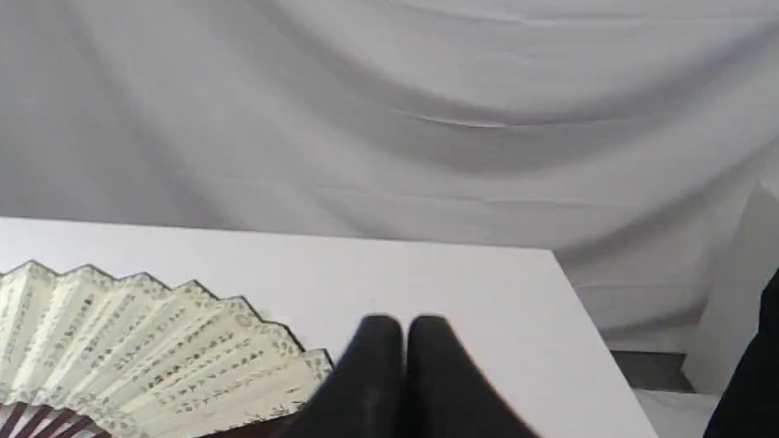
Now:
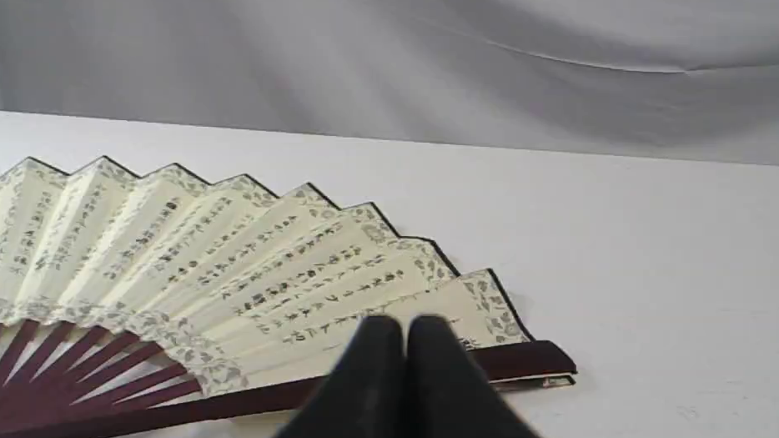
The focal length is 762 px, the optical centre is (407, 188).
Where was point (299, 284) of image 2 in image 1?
[188, 365]
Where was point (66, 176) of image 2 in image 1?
[1, 276]
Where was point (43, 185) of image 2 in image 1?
out of view
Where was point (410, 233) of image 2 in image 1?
[271, 318]
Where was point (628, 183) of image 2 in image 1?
[435, 268]
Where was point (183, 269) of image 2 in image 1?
[101, 357]
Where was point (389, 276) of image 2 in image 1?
[253, 356]
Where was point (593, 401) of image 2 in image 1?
out of view
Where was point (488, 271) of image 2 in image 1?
[322, 350]
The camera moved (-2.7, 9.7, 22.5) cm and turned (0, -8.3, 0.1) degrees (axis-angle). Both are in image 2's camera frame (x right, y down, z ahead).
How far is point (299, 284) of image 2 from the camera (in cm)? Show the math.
Match in image 1: (188, 365)
Lens distortion: small
Without the rotation = (188, 365) rotated by (0, 8.3, -0.1) degrees = (304, 360)
Shift in y = 360 - 284 = 76 px
Pixels from centre = 360 - 188 = 172 px
Depth = (focal length * move down - pixels from centre * move ahead) / shift = (762 * 9.7 - 172 * 22.5) / 76 = (7391.4 - 3870) / 76 = 3521.4 / 76 = 46.3 cm
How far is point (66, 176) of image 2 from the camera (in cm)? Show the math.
Match in image 1: (1, 276)
Lens distortion: small
Without the rotation = (1, 276) rotated by (0, 8.3, -0.1) degrees = (134, 271)
Shift in y = 271 - 176 = 95 px
Pixels from centre = 271 - 188 = 83 px
Depth = (focal length * move down - pixels from centre * move ahead) / shift = (762 * 9.7 - 83 * 22.5) / 95 = (7391.4 - 1867.5) / 95 = 5523.9 / 95 = 58.1 cm
